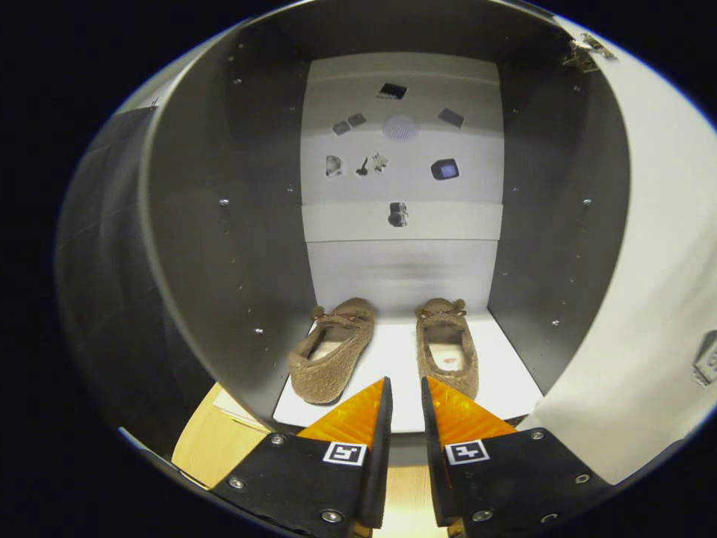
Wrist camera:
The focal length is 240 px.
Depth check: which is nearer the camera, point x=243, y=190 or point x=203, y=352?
point x=203, y=352
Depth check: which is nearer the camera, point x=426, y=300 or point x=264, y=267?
point x=264, y=267
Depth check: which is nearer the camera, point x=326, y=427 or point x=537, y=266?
point x=326, y=427
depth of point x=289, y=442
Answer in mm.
66
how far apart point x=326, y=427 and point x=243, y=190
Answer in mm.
260
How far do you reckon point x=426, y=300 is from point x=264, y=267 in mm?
306
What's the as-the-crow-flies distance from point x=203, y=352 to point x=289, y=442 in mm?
153
